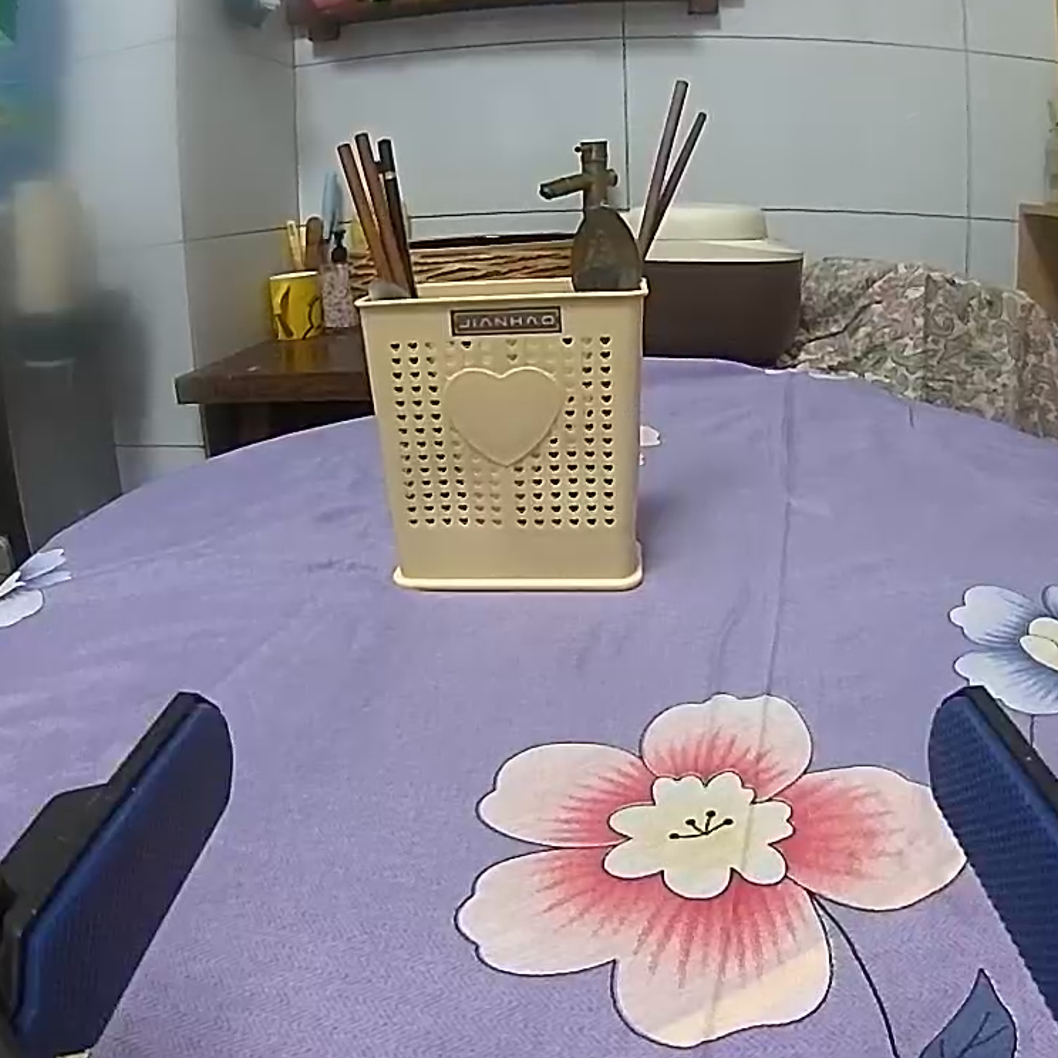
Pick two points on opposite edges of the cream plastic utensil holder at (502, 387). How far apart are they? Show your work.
Actual size ≈ 12.8 cm
Edge pixels: (380, 435), (637, 435)
Size in the image = 637 - 380 = 257 px
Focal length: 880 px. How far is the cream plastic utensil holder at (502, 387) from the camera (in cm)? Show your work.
Distance = focal length × actual size / size in the image = 880 × 12.8 / 257 = 43.8 cm
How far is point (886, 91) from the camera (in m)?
1.325
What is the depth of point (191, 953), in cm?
21.2
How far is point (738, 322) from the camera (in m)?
0.990
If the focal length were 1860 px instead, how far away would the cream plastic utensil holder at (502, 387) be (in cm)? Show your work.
Distance = focal length × actual size / size in the image = 1860 × 12.8 / 257 = 92.6 cm
